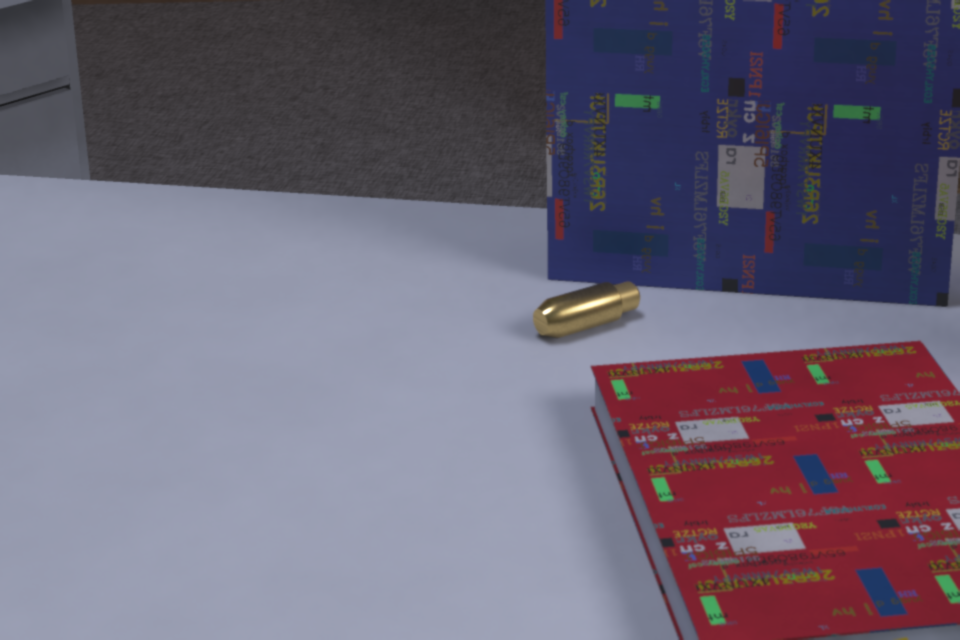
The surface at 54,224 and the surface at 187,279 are 11.0 cm apart.
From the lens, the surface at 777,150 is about 98.4 cm away.
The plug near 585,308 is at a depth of 97.3 cm.
